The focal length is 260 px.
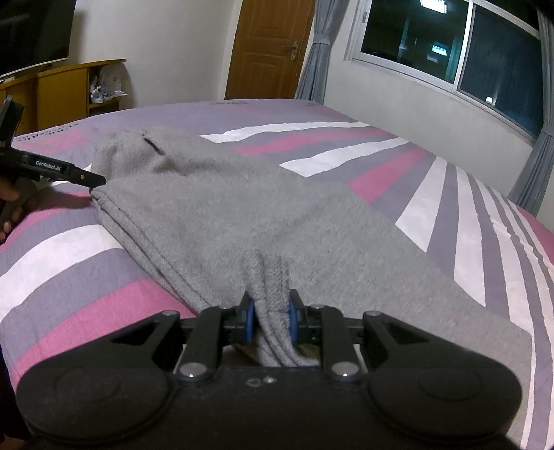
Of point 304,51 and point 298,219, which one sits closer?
point 298,219

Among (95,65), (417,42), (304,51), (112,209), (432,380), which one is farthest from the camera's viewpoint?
(304,51)

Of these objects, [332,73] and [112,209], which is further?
[332,73]

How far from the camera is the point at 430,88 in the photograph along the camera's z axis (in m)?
1.36

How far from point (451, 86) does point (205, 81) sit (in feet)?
7.07

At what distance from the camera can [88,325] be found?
126 millimetres

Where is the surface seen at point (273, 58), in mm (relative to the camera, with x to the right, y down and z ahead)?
(0, -1567, 1860)

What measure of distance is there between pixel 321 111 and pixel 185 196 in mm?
962

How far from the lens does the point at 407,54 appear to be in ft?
4.47

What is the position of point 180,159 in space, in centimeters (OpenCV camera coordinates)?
(-11.6, -9.7, 29.7)

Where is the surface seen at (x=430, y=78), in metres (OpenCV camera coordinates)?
(1.140, -1.146, 1.330)

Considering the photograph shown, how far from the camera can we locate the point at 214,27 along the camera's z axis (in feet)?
5.80

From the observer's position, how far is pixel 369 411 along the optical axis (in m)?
0.04

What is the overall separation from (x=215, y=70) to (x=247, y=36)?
18.32 inches

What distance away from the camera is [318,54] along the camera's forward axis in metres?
1.56

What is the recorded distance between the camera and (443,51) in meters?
1.19

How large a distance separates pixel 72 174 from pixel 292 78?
212.3 centimetres

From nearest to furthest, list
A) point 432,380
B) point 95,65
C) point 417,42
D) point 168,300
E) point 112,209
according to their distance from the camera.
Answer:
point 432,380
point 168,300
point 112,209
point 95,65
point 417,42

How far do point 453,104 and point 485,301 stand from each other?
1.82 m

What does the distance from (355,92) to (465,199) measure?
61.24 inches

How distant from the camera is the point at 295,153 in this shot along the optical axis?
461mm

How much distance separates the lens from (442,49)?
3.882ft

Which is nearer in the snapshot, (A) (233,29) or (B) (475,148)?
(B) (475,148)
